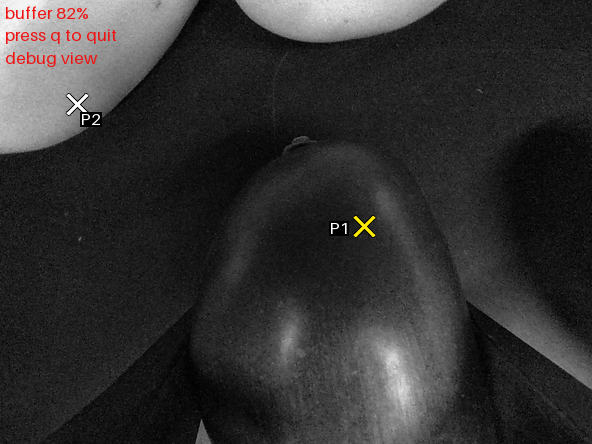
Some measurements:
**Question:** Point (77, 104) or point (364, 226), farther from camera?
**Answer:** Point (77, 104).

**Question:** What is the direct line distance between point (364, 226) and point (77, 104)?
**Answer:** 0.100 meters.

